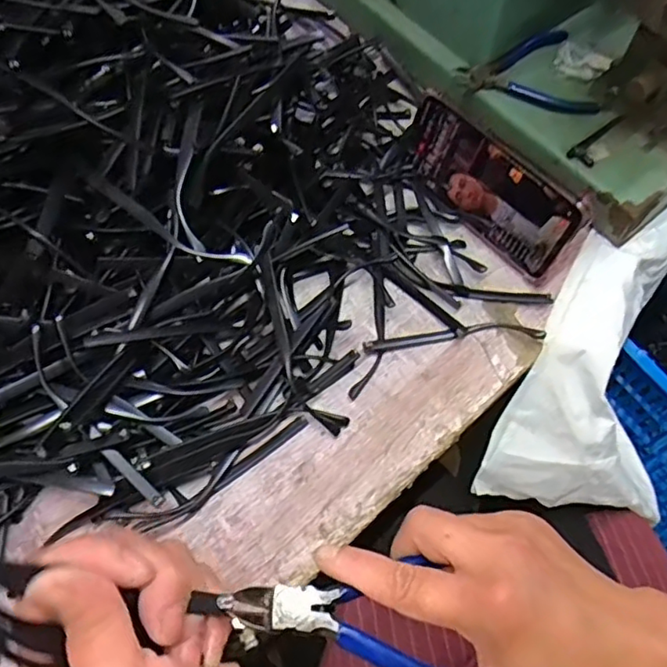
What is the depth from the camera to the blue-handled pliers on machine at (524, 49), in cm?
52.7
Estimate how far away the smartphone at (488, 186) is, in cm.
48.0
